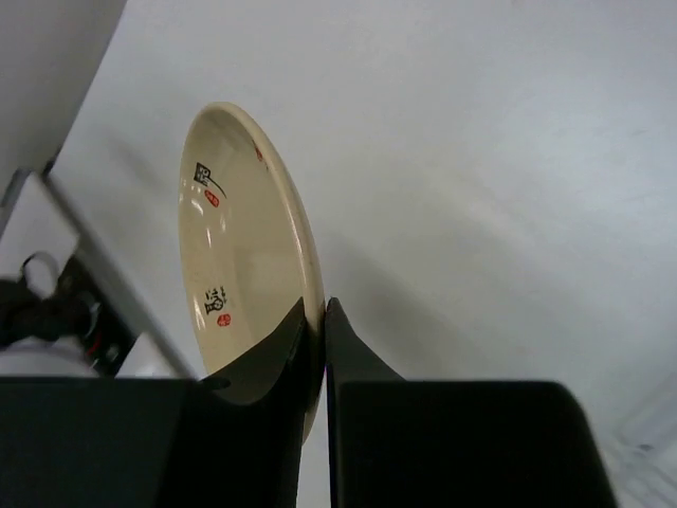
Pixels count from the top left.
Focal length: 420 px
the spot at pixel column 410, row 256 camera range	39.8 cm
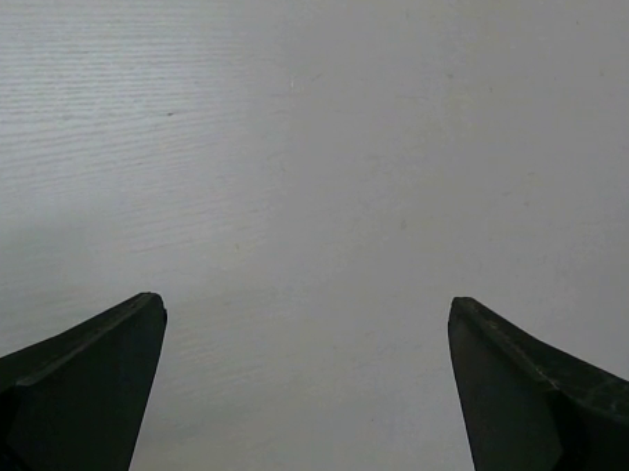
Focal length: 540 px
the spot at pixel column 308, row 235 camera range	34.9 cm
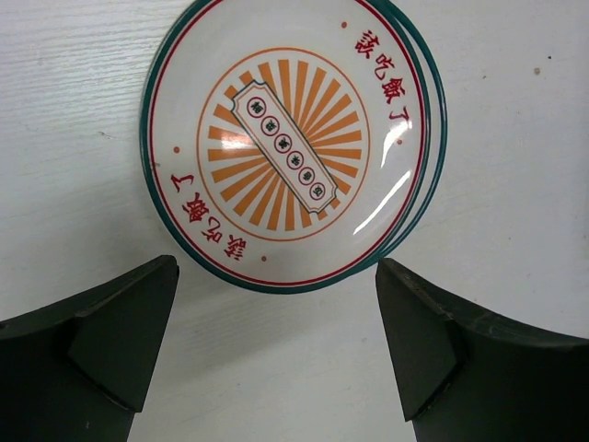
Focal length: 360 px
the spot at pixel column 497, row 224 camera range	30.9 cm
